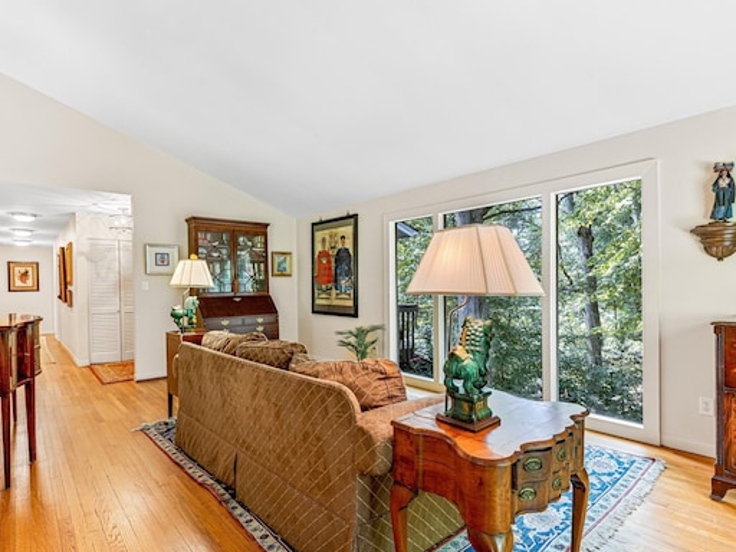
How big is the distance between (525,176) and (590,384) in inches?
71.0

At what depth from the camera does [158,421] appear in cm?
356

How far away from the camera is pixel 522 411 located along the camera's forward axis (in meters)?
1.62

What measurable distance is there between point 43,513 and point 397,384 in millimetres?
1938

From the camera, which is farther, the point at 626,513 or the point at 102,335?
the point at 102,335

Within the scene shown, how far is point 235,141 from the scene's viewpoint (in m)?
4.78

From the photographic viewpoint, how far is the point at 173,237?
5.56 metres

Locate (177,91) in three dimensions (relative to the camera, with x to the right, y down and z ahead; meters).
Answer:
(-1.77, -1.71, 4.06)

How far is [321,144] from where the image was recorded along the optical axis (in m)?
4.45

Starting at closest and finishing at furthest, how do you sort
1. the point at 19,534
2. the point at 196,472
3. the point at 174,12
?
the point at 19,534, the point at 196,472, the point at 174,12

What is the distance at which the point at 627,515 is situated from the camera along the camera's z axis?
2.13 metres

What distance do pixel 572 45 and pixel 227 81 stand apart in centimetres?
267

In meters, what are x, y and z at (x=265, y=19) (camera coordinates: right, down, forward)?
(-0.70, -1.72, 2.98)

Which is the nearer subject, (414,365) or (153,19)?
(153,19)

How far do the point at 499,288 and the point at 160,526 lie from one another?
1.93 meters

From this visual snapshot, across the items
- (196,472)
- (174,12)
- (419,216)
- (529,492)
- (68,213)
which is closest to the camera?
(529,492)

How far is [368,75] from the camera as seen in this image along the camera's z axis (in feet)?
10.9

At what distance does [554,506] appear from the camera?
2.25 m

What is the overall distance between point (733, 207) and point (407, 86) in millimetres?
2270

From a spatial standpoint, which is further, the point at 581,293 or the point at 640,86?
the point at 581,293

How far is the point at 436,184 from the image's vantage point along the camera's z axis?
462 centimetres

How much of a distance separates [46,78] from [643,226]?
5.54 m

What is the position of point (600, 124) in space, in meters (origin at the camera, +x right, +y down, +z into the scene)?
(1.66, -1.08, 3.21)
